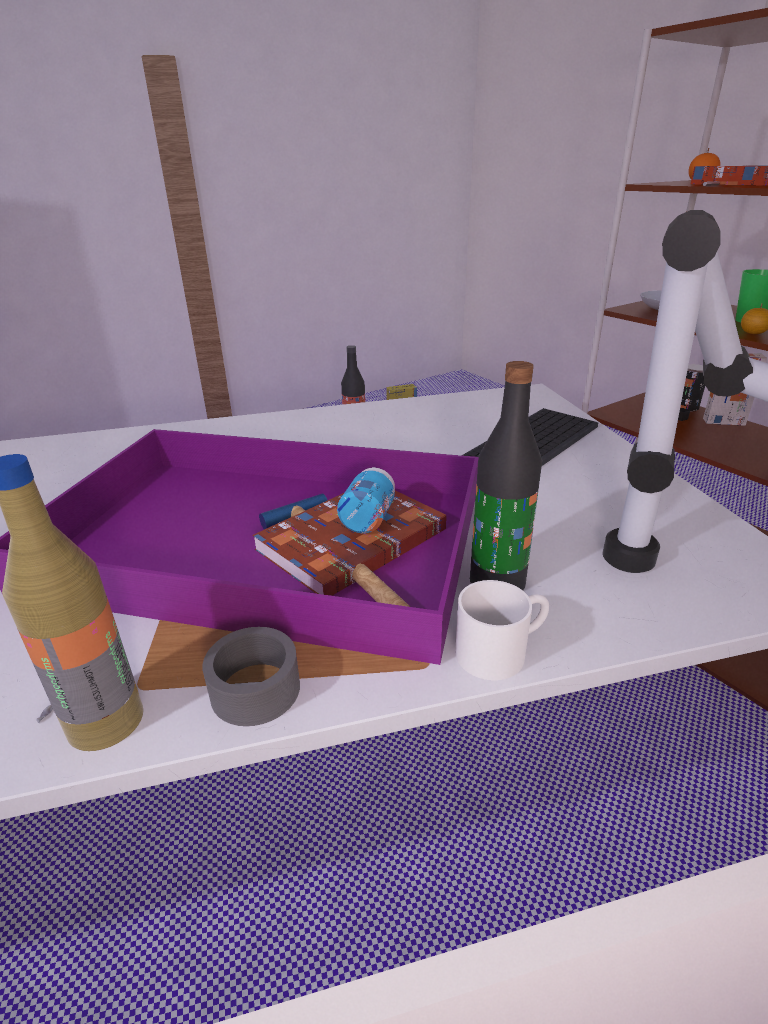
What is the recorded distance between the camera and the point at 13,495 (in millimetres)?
466

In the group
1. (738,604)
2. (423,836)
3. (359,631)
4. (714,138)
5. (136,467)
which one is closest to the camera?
(359,631)

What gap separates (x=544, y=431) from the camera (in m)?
1.21

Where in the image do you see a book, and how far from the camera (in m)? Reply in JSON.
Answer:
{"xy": [341, 548], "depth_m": 0.835}

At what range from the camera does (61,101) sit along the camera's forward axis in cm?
223.5

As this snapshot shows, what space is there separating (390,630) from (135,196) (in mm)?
2570

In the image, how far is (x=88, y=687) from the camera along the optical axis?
1.804 ft

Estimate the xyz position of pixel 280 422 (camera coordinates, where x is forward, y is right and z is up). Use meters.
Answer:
(1.310, -0.229, 0.198)

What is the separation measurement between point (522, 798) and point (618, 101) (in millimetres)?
2824

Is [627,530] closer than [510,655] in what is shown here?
No

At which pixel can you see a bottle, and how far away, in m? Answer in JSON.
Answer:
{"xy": [507, 487], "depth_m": 0.695}

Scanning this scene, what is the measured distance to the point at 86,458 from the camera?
1.17m

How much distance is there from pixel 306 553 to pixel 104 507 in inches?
15.41

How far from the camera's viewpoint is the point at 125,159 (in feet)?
7.95

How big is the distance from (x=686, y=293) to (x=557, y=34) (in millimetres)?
2878

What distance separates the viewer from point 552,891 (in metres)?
1.16

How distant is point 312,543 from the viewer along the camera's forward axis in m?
0.85

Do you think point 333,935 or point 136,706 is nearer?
point 136,706

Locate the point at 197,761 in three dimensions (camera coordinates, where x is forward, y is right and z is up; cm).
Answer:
(58.4, -18.4, -24.6)
